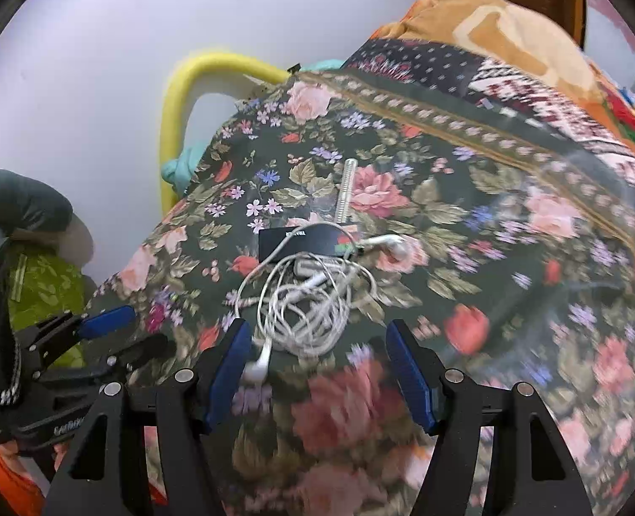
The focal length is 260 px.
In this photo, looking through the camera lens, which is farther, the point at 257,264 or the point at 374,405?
the point at 257,264

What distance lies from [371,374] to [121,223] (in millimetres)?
902

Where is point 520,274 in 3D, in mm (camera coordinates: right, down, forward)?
(127, 10, 127)

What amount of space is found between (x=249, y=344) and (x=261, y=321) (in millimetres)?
55

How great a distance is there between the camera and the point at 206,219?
203 mm

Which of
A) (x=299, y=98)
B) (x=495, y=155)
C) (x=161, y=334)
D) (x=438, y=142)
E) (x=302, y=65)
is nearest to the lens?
(x=161, y=334)

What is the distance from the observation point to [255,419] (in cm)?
12.4

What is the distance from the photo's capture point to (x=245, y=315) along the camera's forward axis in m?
0.173

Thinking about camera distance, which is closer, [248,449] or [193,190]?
[248,449]

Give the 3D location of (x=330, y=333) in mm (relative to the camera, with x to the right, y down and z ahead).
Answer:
(8, 45, 150)

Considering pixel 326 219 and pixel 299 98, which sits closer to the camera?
pixel 326 219

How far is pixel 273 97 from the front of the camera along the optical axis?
258 millimetres

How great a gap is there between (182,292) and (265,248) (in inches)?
2.98

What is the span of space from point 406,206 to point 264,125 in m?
0.180

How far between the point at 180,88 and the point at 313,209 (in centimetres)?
69.4

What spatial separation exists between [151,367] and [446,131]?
0.342 meters

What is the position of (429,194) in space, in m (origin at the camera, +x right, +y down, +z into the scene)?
(0.091, -0.052, 0.193)

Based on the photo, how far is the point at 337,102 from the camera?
0.249 meters

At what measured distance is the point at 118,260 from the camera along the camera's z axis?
0.734 metres

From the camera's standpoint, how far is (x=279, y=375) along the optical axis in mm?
140

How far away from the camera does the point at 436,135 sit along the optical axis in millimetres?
213

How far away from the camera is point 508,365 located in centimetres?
12.1

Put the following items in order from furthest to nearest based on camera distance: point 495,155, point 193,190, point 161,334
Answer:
point 193,190, point 495,155, point 161,334
